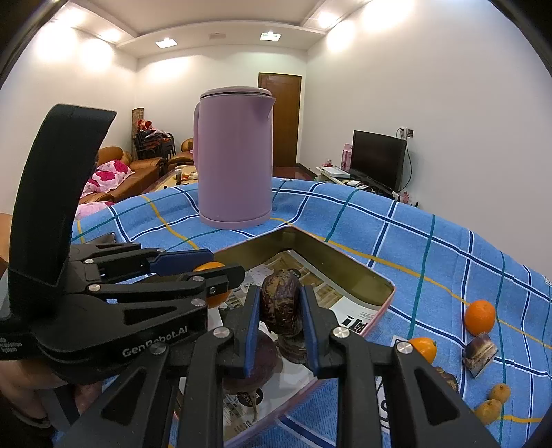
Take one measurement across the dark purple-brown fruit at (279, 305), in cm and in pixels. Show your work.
Physical size ≈ 3.7 cm
Endpoints: (278, 270), (281, 335)
Apparent size = √((281 − 278)² + (335 − 270)²) = 65 px
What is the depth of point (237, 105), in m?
0.254
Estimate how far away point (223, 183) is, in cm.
31.2
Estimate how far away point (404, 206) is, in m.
0.317
